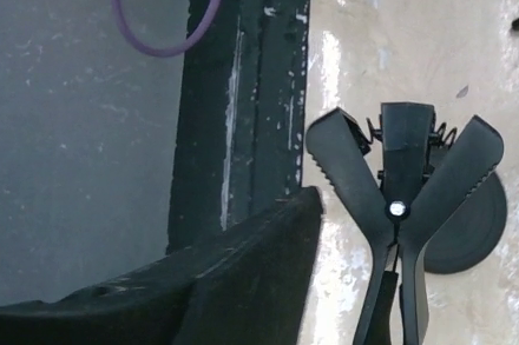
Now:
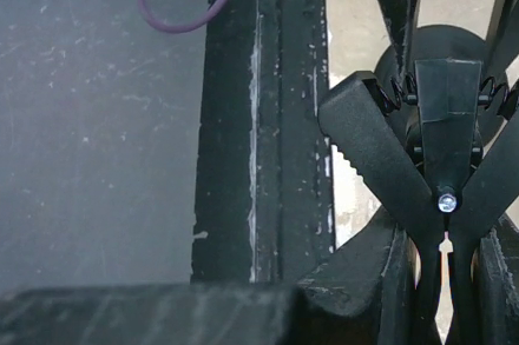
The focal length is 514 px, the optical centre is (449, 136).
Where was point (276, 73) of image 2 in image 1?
[253, 99]
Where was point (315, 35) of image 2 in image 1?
[295, 63]
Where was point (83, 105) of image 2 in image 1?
[60, 108]
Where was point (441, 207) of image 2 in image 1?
moved
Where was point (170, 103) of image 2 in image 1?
[147, 118]
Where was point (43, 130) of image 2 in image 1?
[21, 130]
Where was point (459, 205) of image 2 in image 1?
moved
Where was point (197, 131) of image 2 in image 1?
[172, 151]
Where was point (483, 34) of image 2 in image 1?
[462, 84]
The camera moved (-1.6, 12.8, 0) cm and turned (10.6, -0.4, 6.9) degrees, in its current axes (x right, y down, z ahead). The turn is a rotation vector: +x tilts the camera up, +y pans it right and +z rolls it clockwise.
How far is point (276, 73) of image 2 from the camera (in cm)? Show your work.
Same point in image 1: (253, 99)
Lens distortion: small
With the camera's turn undone = (253, 99) rotated by (-10.6, 0.4, -6.9) degrees = (258, 218)
Shift in y = 218 - 73 = 145 px
Pixels from centre = 218 - 136 = 82 px
Depth = (focal length × move down - pixels from centre × move ahead) / shift = (514 × 12.8 - 82 × 0) / 145 = (6579.2 - 0) / 145 = 6579.2 / 145 = 45.4 cm
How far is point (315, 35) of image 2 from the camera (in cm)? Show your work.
Same point in image 1: (295, 63)
Lens distortion: small
With the camera's turn undone = (295, 63) rotated by (-10.6, 0.4, -6.9) degrees = (298, 177)
Shift in y = 177 - 35 = 142 px
Pixels from centre = 177 - 136 = 41 px
Depth = (focal length × move down - pixels from centre × move ahead) / shift = (514 × 12.8 - 41 × 0) / 142 = (6579.2 - 0) / 142 = 6579.2 / 142 = 46.3 cm
